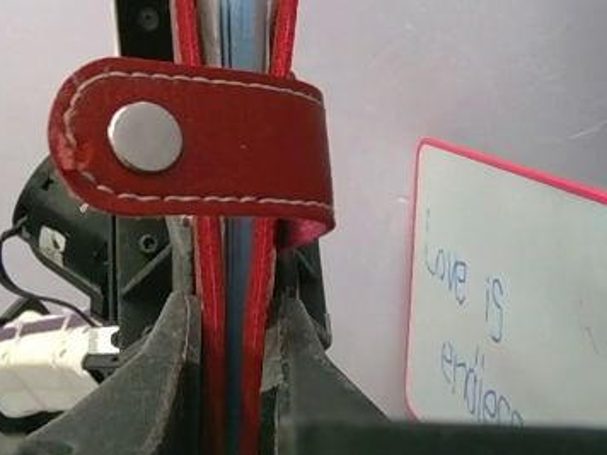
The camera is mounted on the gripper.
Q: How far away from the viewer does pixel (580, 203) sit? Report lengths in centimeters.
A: 44.6 centimeters
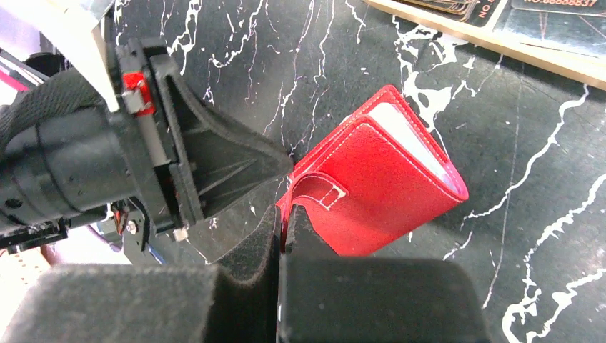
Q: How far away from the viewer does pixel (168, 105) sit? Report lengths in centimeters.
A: 14.7 centimeters
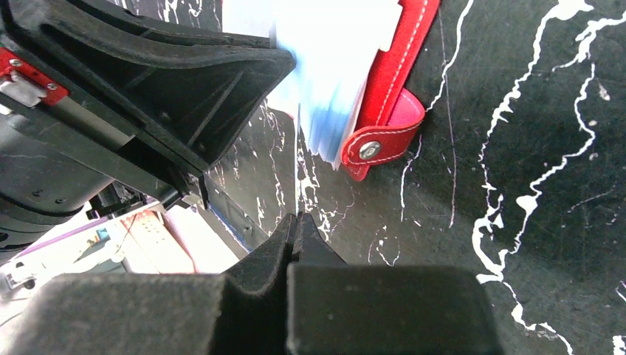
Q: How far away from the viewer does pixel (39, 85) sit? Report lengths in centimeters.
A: 9.7 centimeters
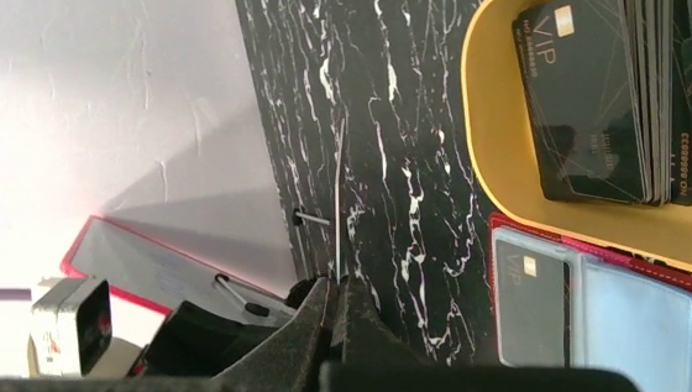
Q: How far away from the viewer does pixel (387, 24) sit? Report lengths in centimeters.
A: 39.3 centimeters
